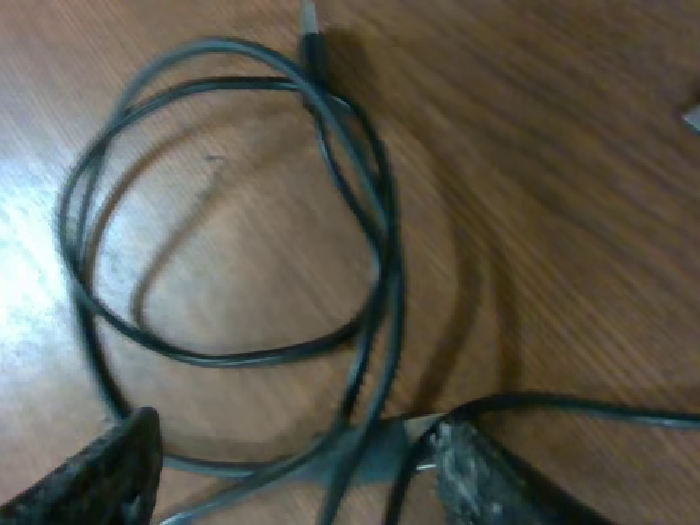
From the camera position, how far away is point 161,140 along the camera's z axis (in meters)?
0.157

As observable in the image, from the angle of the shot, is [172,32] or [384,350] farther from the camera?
[172,32]

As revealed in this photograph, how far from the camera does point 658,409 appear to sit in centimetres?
11.7

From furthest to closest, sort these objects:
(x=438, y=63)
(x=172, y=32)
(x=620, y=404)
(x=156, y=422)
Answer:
(x=172, y=32) → (x=438, y=63) → (x=620, y=404) → (x=156, y=422)

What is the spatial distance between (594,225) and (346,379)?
0.076m

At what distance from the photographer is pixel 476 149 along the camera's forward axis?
0.137 meters

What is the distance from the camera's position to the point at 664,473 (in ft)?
0.376

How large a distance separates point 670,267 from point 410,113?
78mm

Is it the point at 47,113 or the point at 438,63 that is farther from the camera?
the point at 47,113

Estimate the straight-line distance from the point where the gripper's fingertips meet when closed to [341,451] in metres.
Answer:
0.038

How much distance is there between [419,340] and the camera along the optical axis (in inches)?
5.11

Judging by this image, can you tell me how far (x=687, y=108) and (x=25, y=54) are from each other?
22.7 centimetres

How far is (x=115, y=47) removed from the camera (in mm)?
169

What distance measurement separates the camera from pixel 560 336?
12.4 cm

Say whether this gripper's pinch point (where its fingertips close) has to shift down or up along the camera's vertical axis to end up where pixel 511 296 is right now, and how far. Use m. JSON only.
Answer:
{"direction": "up", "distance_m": 0.026}

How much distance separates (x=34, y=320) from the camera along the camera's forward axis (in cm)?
15.4

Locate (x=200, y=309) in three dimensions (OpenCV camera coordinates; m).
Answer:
(-0.046, 0.015, 0.143)

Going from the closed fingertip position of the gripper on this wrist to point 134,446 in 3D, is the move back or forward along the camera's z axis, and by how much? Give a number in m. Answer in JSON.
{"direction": "back", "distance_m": 0.018}

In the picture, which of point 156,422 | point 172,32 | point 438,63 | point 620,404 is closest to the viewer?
point 156,422

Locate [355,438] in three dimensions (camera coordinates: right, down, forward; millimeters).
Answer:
(1, 47, 128)

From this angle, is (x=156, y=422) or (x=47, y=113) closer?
(x=156, y=422)

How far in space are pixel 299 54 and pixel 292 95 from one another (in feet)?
0.047

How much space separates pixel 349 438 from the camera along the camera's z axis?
0.421ft

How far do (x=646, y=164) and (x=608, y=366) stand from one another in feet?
0.173

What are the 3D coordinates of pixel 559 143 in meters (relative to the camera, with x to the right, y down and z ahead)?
(0.056, -0.032, 0.133)

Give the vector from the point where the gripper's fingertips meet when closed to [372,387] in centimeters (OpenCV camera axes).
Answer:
(1.5, -0.1, 3.6)

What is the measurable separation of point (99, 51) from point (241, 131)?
7.2 cm
